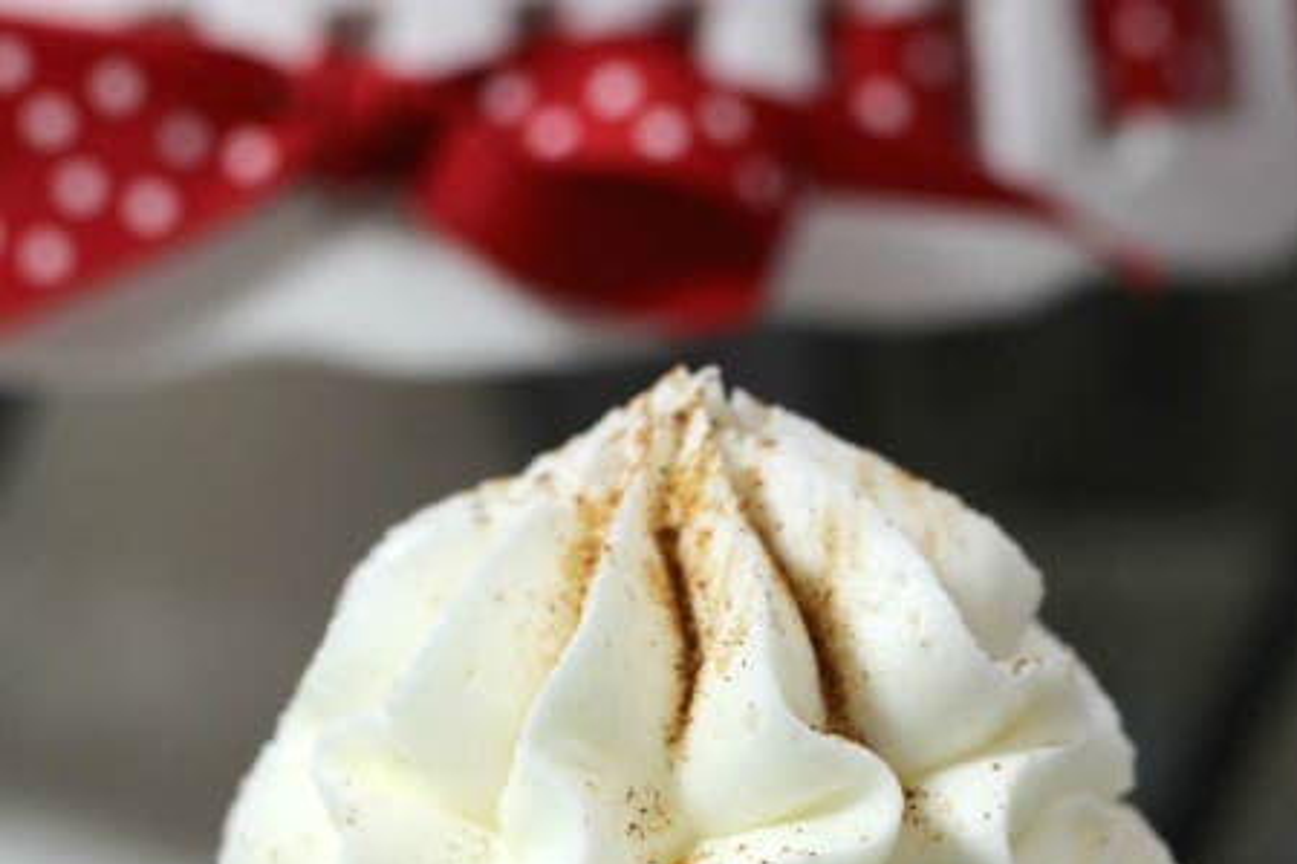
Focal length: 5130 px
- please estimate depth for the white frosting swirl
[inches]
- ~11.6 inches
